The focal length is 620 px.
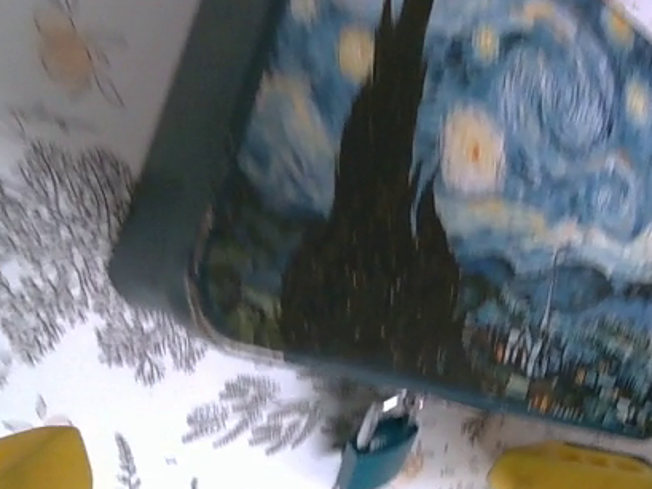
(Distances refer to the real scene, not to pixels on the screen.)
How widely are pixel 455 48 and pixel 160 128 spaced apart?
8.8 cm

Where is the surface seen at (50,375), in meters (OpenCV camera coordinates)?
(-0.074, 0.035, 0.174)

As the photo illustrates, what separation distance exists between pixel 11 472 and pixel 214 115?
8.0cm

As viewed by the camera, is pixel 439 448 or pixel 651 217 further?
pixel 439 448

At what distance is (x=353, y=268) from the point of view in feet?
0.44

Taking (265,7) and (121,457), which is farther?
(121,457)

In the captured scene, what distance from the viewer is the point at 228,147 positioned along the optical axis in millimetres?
121

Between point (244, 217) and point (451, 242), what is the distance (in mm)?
54

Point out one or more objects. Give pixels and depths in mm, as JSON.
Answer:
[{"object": "padlock", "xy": [378, 451], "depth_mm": 196}, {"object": "flowered table", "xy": [47, 239], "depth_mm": 173}, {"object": "blue swirl-painted box", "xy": [493, 144], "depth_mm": 157}]

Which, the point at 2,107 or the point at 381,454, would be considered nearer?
the point at 2,107

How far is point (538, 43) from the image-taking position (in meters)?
0.17

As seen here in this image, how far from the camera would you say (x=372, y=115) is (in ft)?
0.45

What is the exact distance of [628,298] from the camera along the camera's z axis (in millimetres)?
189

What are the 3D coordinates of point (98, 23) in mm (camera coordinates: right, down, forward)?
(-65, -63, 179)

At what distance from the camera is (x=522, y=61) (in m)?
0.16

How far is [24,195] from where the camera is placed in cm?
17.0

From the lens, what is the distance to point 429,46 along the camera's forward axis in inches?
5.72
